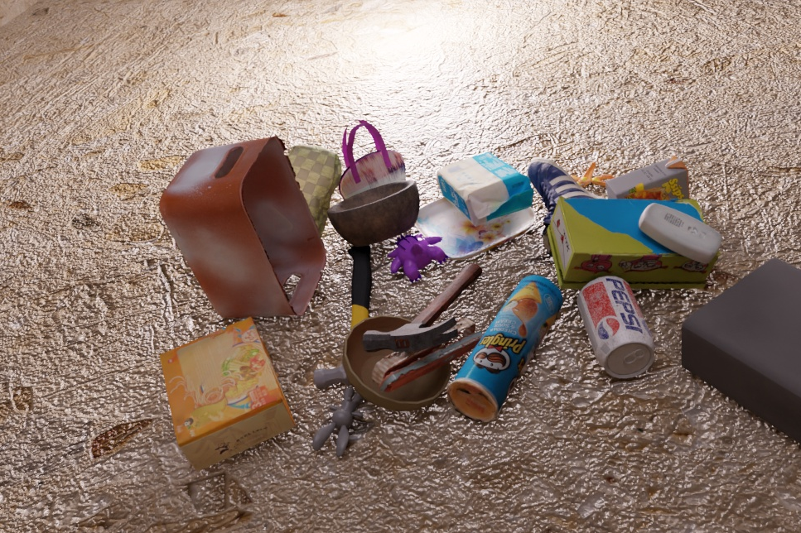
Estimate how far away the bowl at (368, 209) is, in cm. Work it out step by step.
Opposite edges: (330, 223), (418, 192)
True size across the line of sight ~ 16.1 cm
Size in pixels = sqrt((418 - 330)**2 + (223 - 192)**2) = 93 px
Focal length ~ 760 px
Depth = focal length * true size / size in pixels = 760 * 16.1 / 93 = 131.6 cm
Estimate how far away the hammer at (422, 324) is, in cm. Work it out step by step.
Opposite edges: (363, 347), (481, 270)
True size across the line of sight ~ 20.3 cm
Size in pixels = sqrt((481 - 363)**2 + (347 - 270)**2) = 141 px
Depth = focal length * true size / size in pixels = 760 * 20.3 / 141 = 109.4 cm
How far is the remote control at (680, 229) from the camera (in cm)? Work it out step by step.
Opposite edges: (640, 215), (719, 249)
True size across the line of sight ~ 11.9 cm
Size in pixels = sqrt((719 - 640)**2 + (249 - 215)**2) = 86 px
Depth = focal length * true size / size in pixels = 760 * 11.9 / 86 = 105.2 cm
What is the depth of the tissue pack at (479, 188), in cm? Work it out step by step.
Opposite edges: (449, 201), (524, 175)
True size across the line of sight ~ 13.8 cm
Size in pixels = sqrt((524 - 449)**2 + (201 - 175)**2) = 79 px
Depth = focal length * true size / size in pixels = 760 * 13.8 / 79 = 132.8 cm
